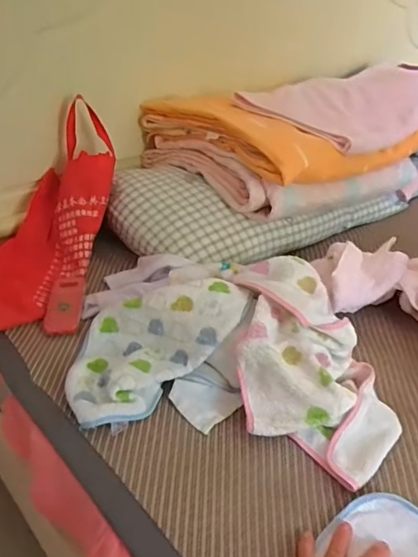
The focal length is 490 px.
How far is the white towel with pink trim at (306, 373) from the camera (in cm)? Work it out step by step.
Edge pixels: (246, 265), (355, 491)
Real size ≈ 34.1 cm
Apparent size = sqrt((355 - 246)^2 + (491 - 265)^2) = 251 px
Distance = focal length * real size / apparent size = 490 * 34.1 / 251 = 66.6 cm
